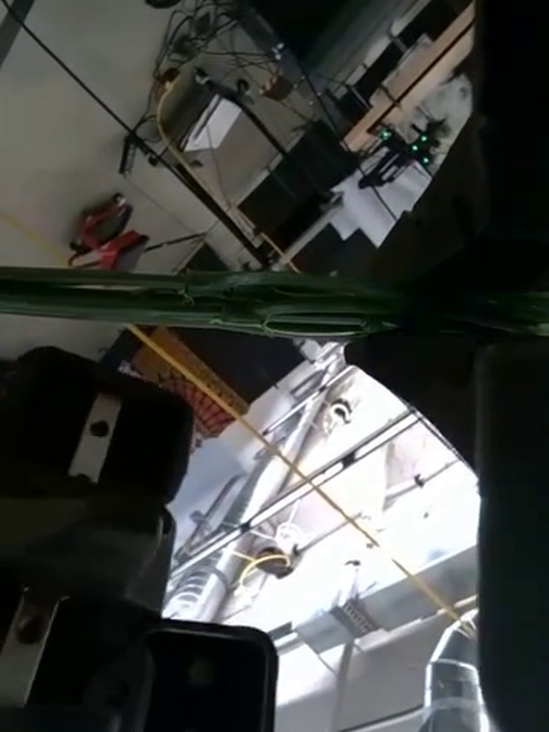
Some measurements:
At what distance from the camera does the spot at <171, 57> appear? 7.4 ft
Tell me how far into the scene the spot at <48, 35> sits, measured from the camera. 5.5 ft
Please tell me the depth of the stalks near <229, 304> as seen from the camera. 0.3 ft
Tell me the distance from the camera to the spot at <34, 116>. 6.4 ft
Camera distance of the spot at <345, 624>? 10.8 ft
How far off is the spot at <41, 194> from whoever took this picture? 8.0 ft
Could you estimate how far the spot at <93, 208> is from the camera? 9.7 ft
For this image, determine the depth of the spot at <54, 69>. 5.9 ft
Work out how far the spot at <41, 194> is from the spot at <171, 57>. 3.0 ft
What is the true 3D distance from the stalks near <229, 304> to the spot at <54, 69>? 7.2 ft
